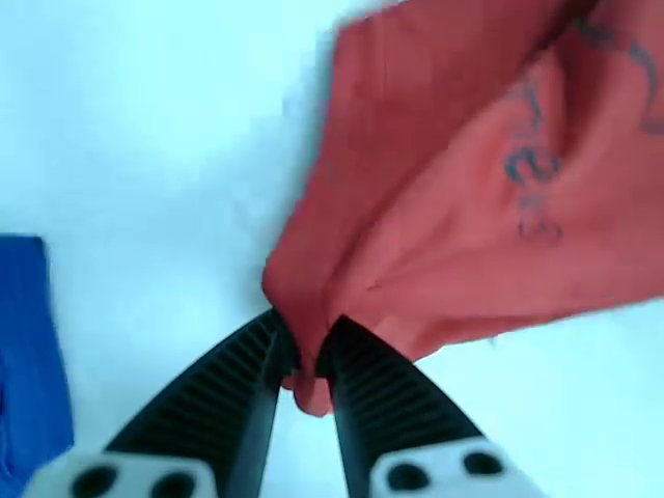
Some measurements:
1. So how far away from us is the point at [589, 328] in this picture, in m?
0.185 metres
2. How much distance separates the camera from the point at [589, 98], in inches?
6.2 inches
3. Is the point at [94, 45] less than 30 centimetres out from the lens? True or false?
true
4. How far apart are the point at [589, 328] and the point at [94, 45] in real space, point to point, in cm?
23.1 centimetres
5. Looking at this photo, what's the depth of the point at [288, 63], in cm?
18.5 centimetres
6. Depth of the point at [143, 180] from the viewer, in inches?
8.0 inches
